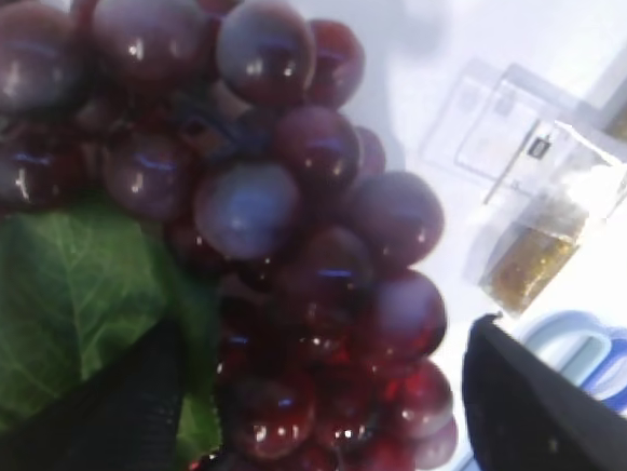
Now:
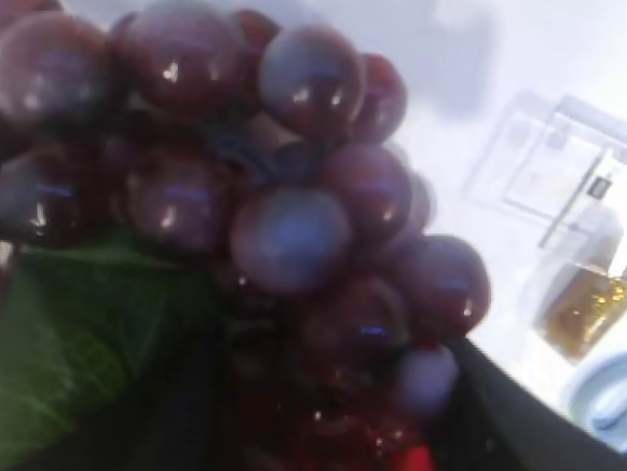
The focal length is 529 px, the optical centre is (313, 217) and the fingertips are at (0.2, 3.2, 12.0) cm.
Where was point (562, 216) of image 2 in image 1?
[504, 176]
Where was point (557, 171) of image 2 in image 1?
[503, 135]
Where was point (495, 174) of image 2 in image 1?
[448, 136]
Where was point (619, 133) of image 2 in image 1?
[560, 102]
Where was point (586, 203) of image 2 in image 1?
[526, 163]
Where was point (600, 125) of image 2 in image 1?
[543, 94]
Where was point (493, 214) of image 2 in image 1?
[446, 174]
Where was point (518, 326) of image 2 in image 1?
[466, 284]
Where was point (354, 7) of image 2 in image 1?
out of view
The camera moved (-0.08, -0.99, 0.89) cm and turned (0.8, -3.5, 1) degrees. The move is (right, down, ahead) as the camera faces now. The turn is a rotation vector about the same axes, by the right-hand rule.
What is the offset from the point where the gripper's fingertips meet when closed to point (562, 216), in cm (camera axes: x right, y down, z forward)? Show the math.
Same point in image 1: (504, 176)
Lens distortion: small
Without the rotation = (504, 176) rotated by (-0.8, 3.5, -1) degrees = (540, 179)
Parallax in y = 179 − 216 = -37 px
Pixels from centre = 179 − 217 = -38 px
Depth = (focal length × move down − pixels from centre × move ahead) / parallax = (529 × (-0.99) − (-38) × 0.89) / (-37) = (-523.71 − (-33.82)) / (-37) = -489.89 / (-37) = 13.2 cm
Right of the camera = (x − centre x) × depth / focal length = (562 − 313) × 13.2 / 529 = 6.2 cm
Down from the camera = (y − centre y) × depth / focal length = (216 − 217) × 13.2 / 529 = 0.0 cm
From the fingertips = (right, down, depth) − fingertips = (6.2, 0.0, 13.2) − (0.2, 3.2, 12.0) = (6.0, -3.2, 1.2) cm
Between the fingers? no
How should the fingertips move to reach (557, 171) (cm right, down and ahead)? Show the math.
Same point in image 1: (503, 135)
Lens distortion: small
Without the rotation = (503, 135) rotated by (-0.8, 3.5, -1) degrees = (538, 137)
Parallax in y = 137 − 171 = -34 px
Pixels from centre = 137 − 217 = -80 px
Depth = (focal length × move down − pixels from centre × move ahead) / parallax = (529 × (-0.99) − (-80) × 0.89) / (-34) = (-523.71 − (-71.2)) / (-34) = -452.51 / (-34) = 13.3 cm
Right of the camera = (x − centre x) × depth / focal length = (557 − 313) × 13.3 / 529 = 6.1 cm
Down from the camera = (y − centre y) × depth / focal length = (171 − 217) × 13.3 / 529 = -1.2 cm
From the fingertips = (right, down, depth) − fingertips = (6.1, -1.2, 13.3) − (0.2, 3.2, 12.0) = (5.9, -4.4, 1.3) cm
Between the fingers? no
